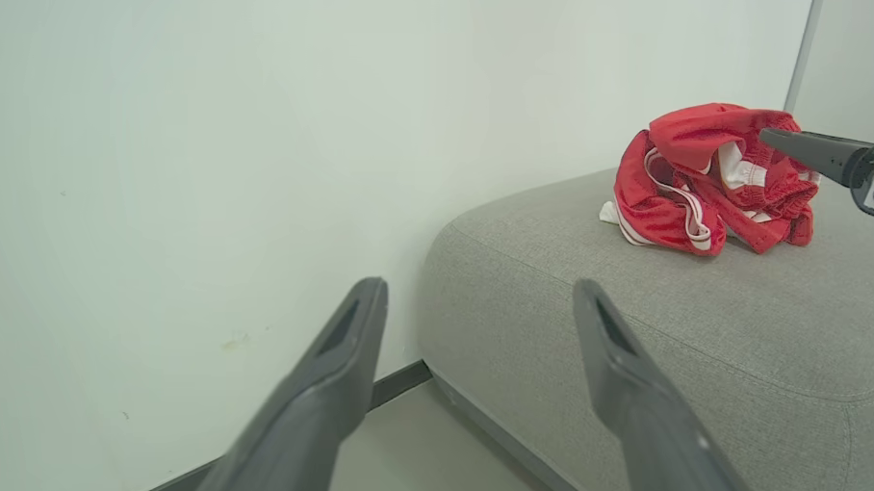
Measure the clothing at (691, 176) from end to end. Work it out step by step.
Physical size ≈ 21.7 cm
Edge pixels: (619, 169), (816, 190)
Size in pixels = √((816 − 619)² + (190 − 169)²) = 198 px
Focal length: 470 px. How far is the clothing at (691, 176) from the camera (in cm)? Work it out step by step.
Depth = focal length × physical size / size in pixels = 470 × 21.7 / 198 = 51.5 cm
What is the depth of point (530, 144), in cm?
80.9
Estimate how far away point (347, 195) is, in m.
0.613
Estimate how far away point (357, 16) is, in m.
0.529
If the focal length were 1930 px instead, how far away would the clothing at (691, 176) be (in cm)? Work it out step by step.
Depth = focal length × physical size / size in pixels = 1930 × 21.7 / 198 = 211.5 cm
